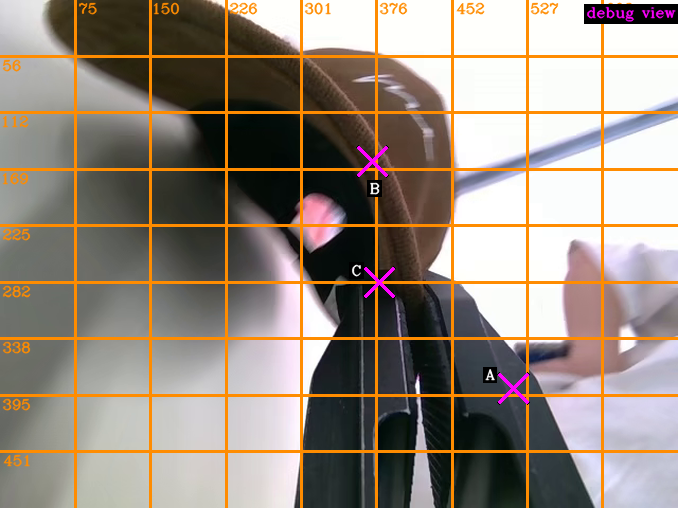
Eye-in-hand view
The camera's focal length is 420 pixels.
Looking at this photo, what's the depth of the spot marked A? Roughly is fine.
6 cm
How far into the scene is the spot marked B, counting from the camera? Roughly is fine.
8 cm
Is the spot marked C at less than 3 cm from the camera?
no
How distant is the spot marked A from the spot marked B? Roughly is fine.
4 cm
